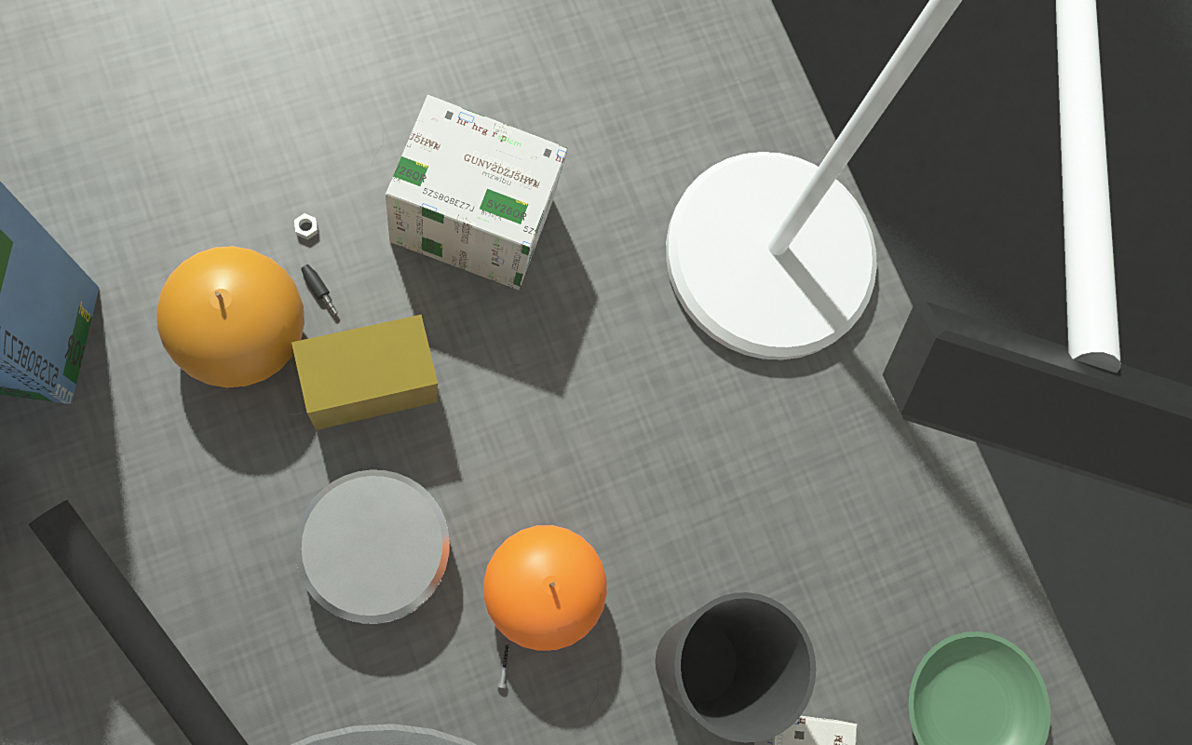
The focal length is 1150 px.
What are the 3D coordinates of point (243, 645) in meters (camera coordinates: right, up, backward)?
(-0.199, -0.154, -0.648)

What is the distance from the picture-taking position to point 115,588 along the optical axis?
1.919 ft

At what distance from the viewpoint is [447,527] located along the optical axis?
2.128ft

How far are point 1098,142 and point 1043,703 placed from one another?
0.466m

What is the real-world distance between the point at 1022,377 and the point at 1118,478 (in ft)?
0.126

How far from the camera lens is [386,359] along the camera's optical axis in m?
0.643

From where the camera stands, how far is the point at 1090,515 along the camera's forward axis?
1.608m

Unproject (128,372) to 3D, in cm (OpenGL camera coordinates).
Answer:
(-27.4, 0.0, -67.3)

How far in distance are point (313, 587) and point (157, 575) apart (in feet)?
0.316

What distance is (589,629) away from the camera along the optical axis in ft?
2.086

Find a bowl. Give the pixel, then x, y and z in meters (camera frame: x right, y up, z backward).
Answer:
(978, 694), at (0.233, -0.196, -0.699)

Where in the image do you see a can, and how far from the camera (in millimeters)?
(372, 547), 637 millimeters

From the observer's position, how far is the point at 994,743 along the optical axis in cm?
69.3

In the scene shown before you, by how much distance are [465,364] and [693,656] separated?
222mm

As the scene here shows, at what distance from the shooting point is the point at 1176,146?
1765 millimetres

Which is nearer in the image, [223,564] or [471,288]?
[223,564]

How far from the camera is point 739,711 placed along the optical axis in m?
0.629

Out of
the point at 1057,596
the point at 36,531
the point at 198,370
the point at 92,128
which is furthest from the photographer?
the point at 1057,596

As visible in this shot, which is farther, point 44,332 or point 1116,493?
point 1116,493
